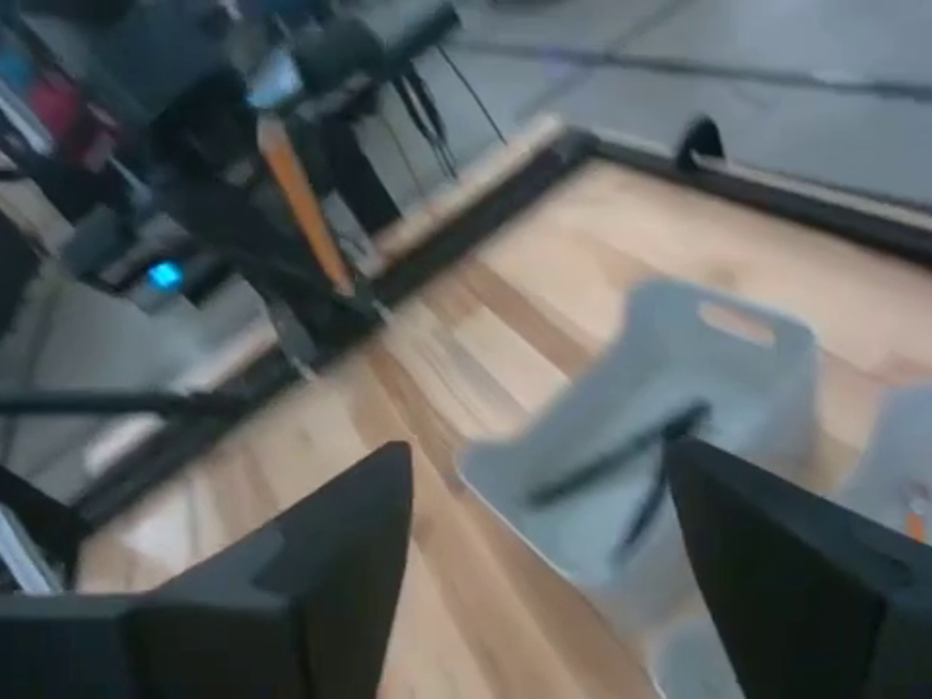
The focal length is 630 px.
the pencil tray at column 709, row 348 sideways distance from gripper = 14.7 cm to the right
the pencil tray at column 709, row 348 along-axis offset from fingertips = 31.6 cm
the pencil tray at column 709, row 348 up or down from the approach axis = down
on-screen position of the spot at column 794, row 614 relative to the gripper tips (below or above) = below
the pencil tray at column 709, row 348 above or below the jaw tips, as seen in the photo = above
